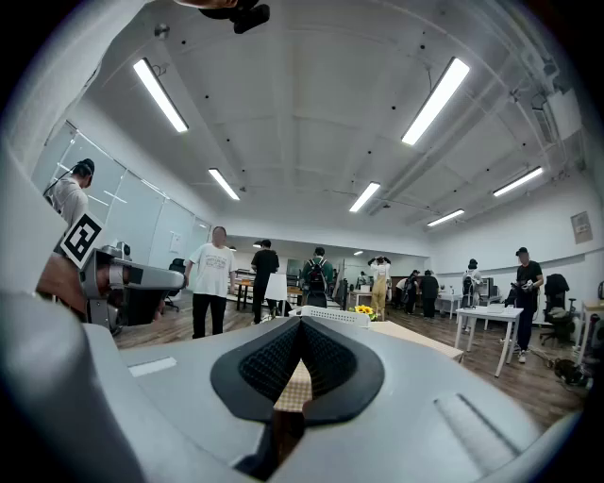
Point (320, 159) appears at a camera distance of 2.868 m.
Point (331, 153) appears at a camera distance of 2.635 m.
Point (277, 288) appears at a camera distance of 0.896 m.
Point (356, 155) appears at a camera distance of 2.546 m.
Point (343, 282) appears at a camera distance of 3.831 m.
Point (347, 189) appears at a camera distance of 3.720 m.
